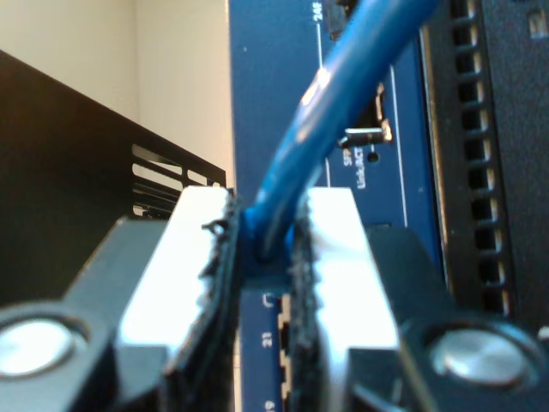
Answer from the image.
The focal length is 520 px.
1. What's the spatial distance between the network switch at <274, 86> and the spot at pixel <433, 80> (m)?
Approximately 0.038m.
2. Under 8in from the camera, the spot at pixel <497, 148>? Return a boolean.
True
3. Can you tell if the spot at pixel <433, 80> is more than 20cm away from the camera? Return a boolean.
False
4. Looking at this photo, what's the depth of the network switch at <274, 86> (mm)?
Roughly 125mm from the viewpoint.
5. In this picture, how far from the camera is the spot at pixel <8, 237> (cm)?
Somewhere near 26.0cm.
